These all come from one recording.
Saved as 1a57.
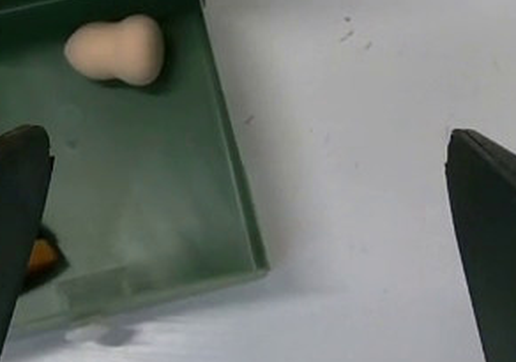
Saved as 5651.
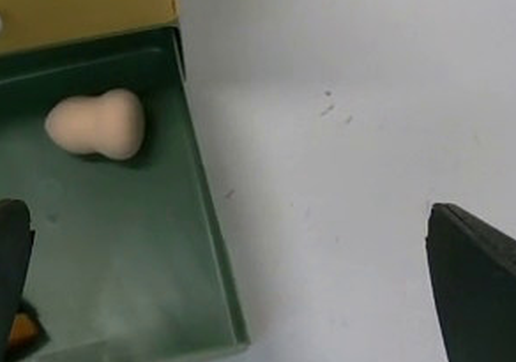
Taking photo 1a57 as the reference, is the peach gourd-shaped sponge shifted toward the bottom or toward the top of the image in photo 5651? Toward the bottom.
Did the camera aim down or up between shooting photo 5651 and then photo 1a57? Down.
